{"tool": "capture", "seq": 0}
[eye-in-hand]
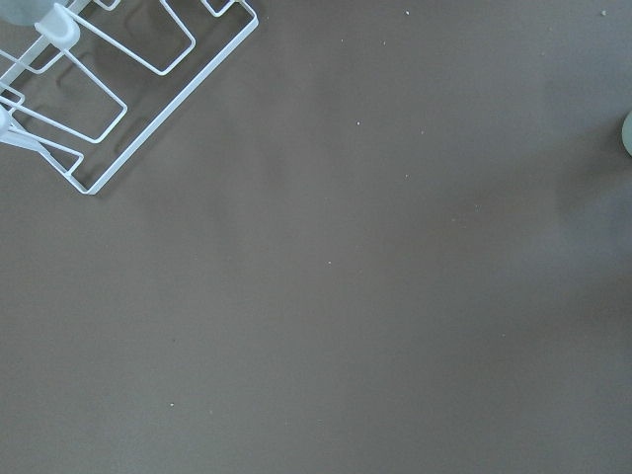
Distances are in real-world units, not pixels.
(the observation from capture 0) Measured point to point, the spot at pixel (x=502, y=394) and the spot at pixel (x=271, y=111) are 0.345 m apart.
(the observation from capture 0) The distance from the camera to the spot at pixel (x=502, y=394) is 0.435 m.
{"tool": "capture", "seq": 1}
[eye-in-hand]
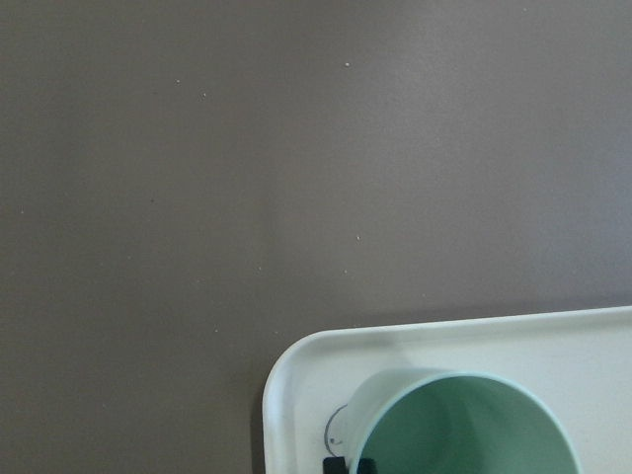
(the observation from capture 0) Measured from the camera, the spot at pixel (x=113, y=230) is 0.434 m away.
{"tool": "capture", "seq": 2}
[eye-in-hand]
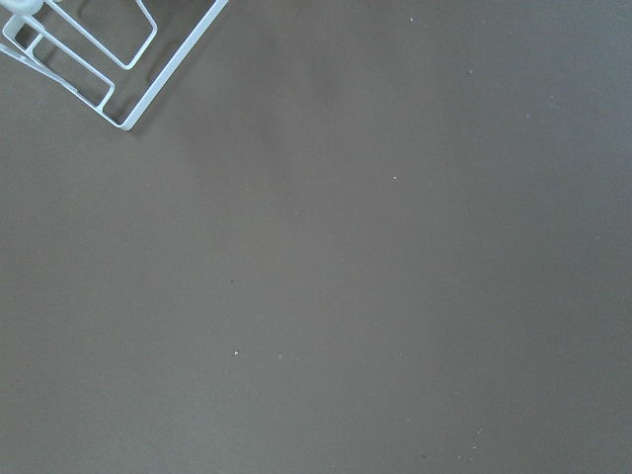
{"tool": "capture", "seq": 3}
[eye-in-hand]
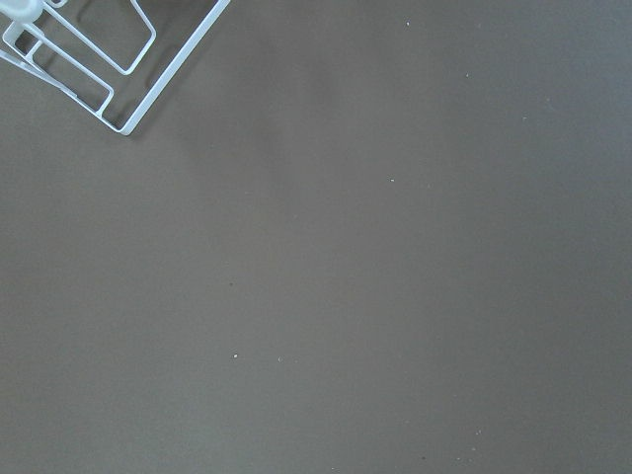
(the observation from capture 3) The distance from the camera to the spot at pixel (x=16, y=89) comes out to 0.399 m.
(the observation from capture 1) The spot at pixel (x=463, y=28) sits 0.297 m from the camera.
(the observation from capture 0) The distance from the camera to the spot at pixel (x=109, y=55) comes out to 0.427 m.
